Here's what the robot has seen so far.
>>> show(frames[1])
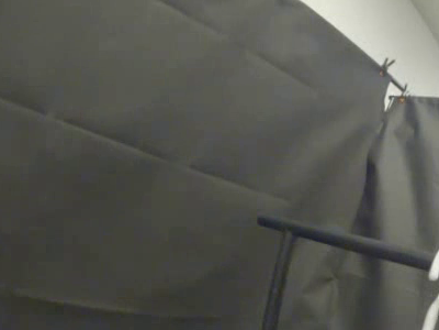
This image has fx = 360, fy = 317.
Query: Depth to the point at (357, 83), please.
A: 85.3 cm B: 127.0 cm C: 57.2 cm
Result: B
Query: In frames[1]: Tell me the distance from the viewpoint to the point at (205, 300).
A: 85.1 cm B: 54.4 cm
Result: A
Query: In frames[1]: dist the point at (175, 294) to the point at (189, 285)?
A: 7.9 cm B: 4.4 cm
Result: B
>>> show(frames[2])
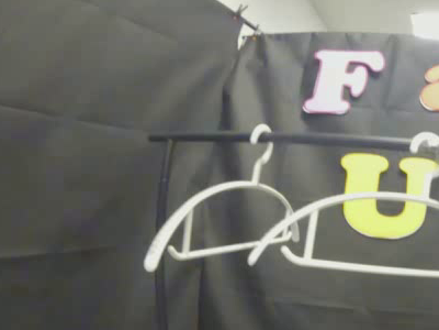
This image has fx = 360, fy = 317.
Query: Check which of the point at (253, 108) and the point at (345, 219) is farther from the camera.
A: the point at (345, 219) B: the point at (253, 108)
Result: B
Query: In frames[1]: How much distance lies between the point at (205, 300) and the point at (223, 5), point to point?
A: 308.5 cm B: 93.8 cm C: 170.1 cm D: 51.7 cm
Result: B
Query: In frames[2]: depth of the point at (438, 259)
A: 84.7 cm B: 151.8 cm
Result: A
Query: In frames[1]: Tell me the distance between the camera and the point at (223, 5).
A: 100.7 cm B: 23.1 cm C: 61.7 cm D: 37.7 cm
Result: A
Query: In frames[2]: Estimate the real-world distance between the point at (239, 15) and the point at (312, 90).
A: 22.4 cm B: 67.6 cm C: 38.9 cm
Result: B
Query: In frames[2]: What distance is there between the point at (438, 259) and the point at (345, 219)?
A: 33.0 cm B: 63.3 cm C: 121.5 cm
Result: A
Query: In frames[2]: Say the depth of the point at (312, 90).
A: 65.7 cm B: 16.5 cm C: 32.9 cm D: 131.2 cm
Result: D
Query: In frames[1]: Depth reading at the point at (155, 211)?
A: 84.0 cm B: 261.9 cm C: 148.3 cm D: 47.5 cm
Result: A
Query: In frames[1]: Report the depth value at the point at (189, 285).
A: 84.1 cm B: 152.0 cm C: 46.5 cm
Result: A
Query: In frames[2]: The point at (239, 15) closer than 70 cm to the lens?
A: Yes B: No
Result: B
